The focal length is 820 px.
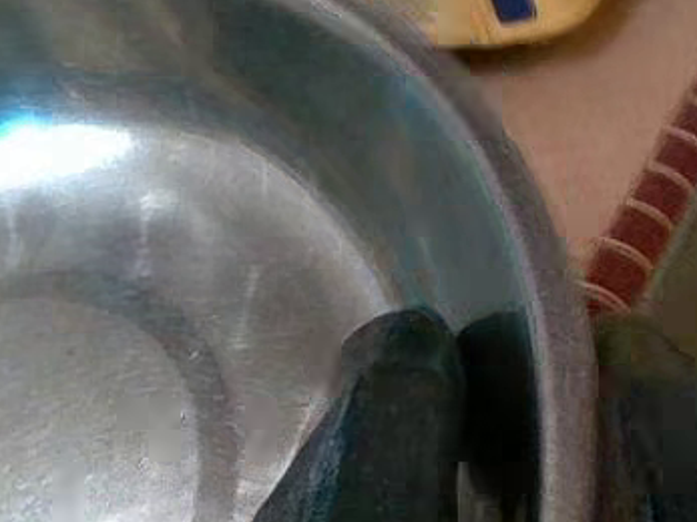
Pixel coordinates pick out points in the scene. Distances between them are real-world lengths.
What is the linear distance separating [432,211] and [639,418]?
4.7cm

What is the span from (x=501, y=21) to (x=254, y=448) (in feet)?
0.783

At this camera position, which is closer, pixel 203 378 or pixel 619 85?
pixel 203 378

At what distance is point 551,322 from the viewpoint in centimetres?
7.8

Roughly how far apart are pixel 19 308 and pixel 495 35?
226 millimetres

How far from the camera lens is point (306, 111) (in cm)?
12.7

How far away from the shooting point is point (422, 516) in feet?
0.205

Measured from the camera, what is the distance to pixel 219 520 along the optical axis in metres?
0.116

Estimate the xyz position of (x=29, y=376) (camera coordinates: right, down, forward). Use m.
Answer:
(-0.053, 0.019, 0.141)

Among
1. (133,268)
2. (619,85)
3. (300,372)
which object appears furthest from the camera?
(619,85)

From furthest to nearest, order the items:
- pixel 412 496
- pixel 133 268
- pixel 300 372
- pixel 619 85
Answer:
pixel 619 85
pixel 133 268
pixel 300 372
pixel 412 496

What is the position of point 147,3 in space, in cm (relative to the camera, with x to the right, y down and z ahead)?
(-3.2, -4.1, 13.4)

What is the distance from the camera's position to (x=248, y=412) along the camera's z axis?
12.6cm

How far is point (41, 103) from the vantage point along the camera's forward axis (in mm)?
156

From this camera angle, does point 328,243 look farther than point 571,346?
Yes

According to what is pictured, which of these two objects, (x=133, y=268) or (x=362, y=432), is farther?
(x=133, y=268)

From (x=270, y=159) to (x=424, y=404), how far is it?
2.99 inches

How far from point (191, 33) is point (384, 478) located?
91mm

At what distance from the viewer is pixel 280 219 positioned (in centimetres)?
13.8

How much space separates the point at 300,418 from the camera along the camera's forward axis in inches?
4.76

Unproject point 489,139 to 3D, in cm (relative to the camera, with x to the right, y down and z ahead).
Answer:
(1.7, -1.4, 9.4)

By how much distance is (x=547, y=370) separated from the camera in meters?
0.075

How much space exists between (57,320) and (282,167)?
0.159ft
